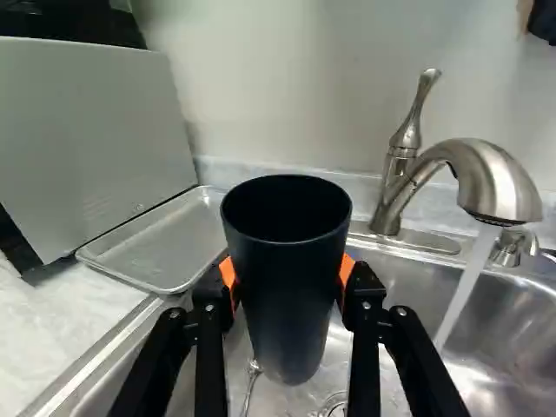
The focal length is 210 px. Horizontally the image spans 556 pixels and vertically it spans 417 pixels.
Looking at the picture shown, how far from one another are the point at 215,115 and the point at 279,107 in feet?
0.57

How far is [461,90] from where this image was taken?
34.5 centimetres

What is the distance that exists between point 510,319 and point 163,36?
86.4cm

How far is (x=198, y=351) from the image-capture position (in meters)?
0.10

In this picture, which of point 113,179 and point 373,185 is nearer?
point 113,179

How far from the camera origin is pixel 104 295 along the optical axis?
11.62 inches

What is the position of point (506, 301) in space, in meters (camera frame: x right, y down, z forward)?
(0.332, 0.129, 0.302)

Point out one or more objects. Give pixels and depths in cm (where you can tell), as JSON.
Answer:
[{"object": "shallow metal tray", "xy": [165, 244], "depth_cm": 39.9}, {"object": "pale wall", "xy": [269, 86], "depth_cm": 45.0}, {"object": "sink", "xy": [512, 370], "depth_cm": 26.1}, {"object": "faucet", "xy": [499, 175], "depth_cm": 15.2}, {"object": "dark cup", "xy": [291, 304]}]

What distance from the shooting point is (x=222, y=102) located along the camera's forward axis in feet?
1.64

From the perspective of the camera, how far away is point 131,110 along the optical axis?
38.4 centimetres

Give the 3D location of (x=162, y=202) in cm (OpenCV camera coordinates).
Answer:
(-29.0, -3.2, 49.0)

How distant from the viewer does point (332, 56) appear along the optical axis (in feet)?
1.27

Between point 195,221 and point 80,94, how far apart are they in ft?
0.92

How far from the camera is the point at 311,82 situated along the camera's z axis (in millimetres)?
421

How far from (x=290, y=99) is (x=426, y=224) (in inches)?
15.60

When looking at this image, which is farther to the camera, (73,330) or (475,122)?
(475,122)

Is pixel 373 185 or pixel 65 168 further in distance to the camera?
pixel 373 185

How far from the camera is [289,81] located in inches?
17.05
